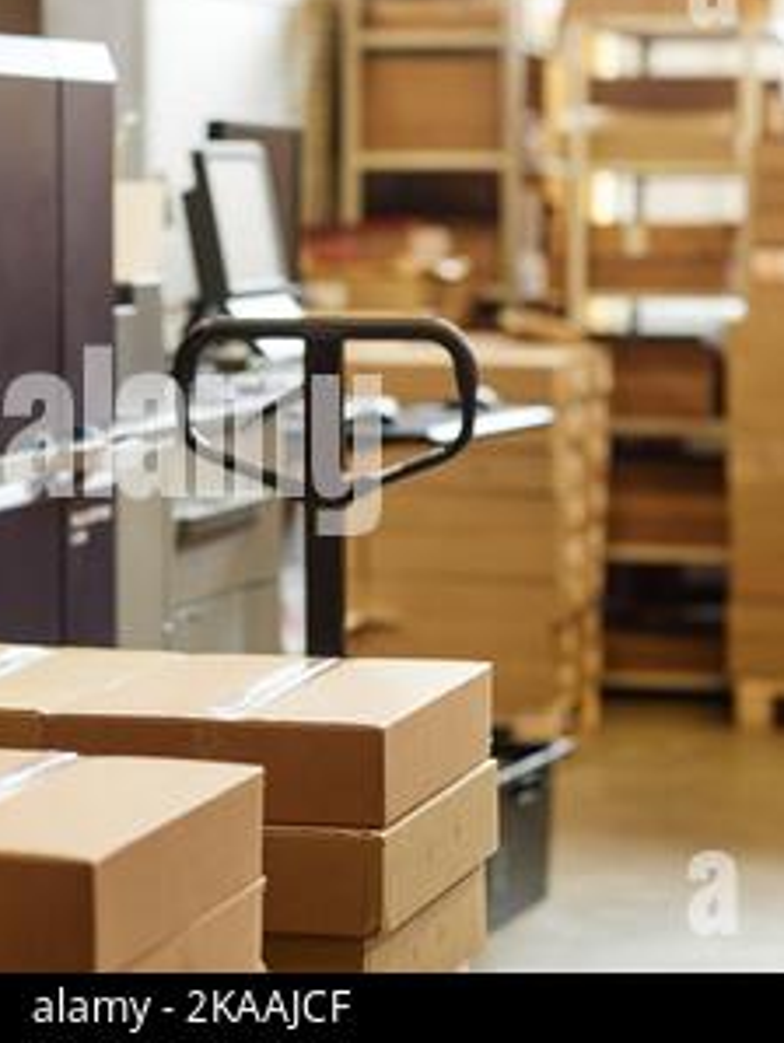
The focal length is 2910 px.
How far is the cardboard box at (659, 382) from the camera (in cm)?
846.1
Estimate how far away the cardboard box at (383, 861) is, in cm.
284.4
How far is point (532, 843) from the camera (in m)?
5.883
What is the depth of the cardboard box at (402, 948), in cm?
297.9
